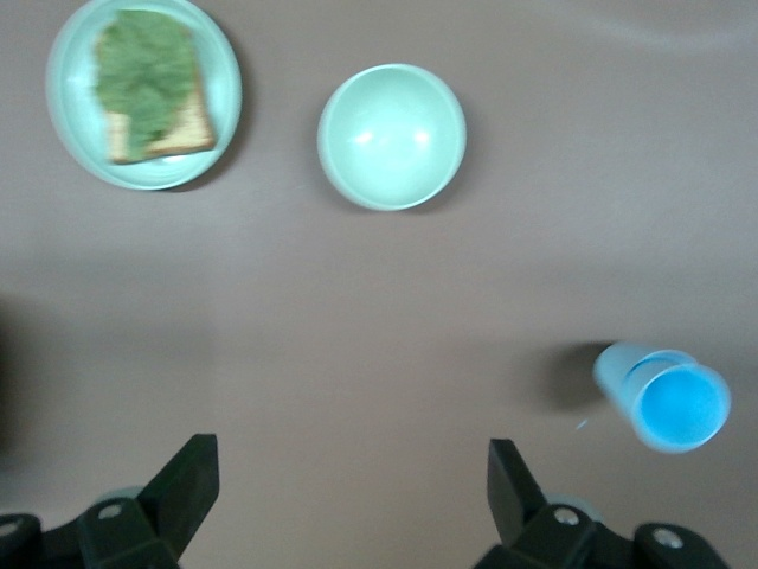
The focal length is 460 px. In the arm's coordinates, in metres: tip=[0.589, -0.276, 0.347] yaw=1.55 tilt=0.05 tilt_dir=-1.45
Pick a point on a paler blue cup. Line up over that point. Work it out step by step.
Paler blue cup: pixel (672, 397)
Going straight down, the gripper lands at: (388, 315)
Error right in the picture ≈ 0.276 m
Error up in the picture ≈ -0.075 m
Picture right, in the arm's axes = (cos(yaw), sin(yaw)) = (cos(1.55), sin(1.55)) = (0.021, 1.000)
Picture up, in the arm's axes = (-sin(yaw), cos(yaw)) = (-1.000, 0.021)
Move = error right · picture right + error up · picture up = 0.276 · (0.021, 1.000) + (-0.075) · (-1.000, 0.021) = (0.081, 0.274) m
New position = tip + move = (0.589, -0.276) + (0.081, 0.274) = (0.670, -0.002) m
Length of the move = √(0.081² + 0.274²) = 0.286 m
Lined up before moving (within 0.02 m)? 0.286 ≥ 0.02, so no
